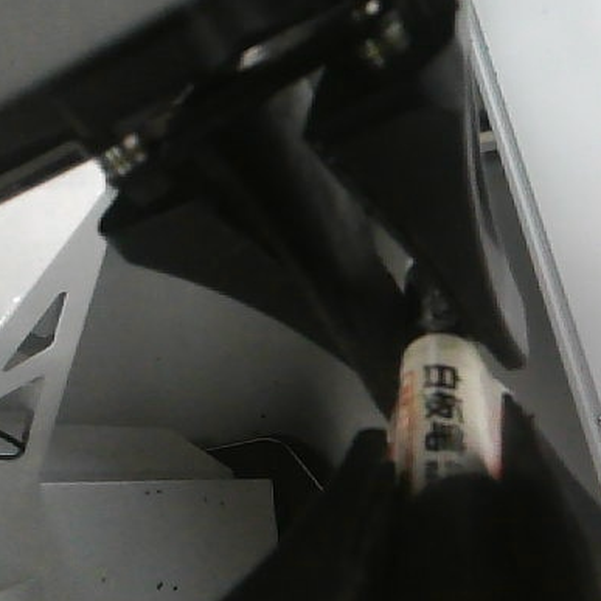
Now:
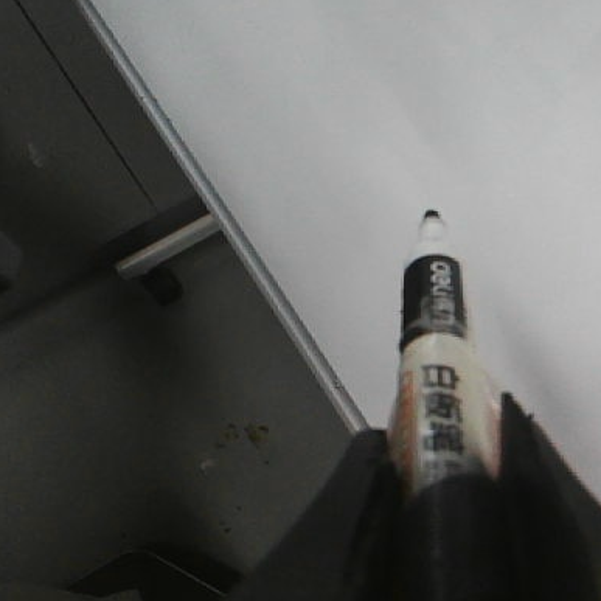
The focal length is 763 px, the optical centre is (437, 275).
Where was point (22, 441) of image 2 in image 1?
[200, 295]
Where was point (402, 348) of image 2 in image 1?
moved
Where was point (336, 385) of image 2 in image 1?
[595, 419]
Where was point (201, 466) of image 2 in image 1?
[349, 379]
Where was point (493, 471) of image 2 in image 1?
on the gripper
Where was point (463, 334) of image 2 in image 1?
moved
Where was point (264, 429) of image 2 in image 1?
hidden
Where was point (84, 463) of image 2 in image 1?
[248, 336]
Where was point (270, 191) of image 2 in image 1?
[593, 190]
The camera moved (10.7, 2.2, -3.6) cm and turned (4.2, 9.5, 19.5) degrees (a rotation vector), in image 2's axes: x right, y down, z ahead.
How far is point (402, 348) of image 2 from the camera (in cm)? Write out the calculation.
In image 1: it moved, so can't triangulate
Estimated depth ≈ 13.2 cm
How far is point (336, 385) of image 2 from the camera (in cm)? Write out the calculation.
In image 1: (595, 419)
Lens distortion: small
With the camera's turn undone = (595, 419) rotated by (-4.2, -9.5, -19.5) degrees = (518, 433)
Disparity in x = 518 - 336 = 182 px
Pixels from centre = 518 - 437 = 81 px
Depth = (focal length · move right - pixels from centre · move ahead) / disparity = (763 · 10.7 - 81 · (-3.6)) / 182 = (8164.1 - (-291.6)) / 182 = 8455.7 / 182 = 46.5 cm
